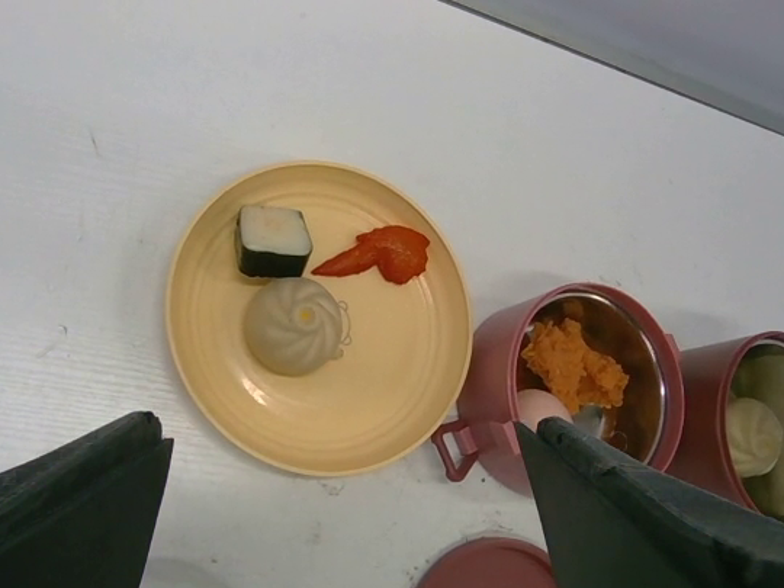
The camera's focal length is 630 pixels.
[request] Suppose the dumpling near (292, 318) and the egg near (545, 399) switched positions. On which side of the dumpling would the egg near (545, 399) then be, right or left?
[reply] left
[request] In a sideways sweep starting at the far left edge of the camera view, does the gripper line up with the dumpling after or before its current spot?
[reply] before
[request] If the container near (642, 427) were pushed a little toward the left edge of the frame, would it get farther from the centre?
[reply] no
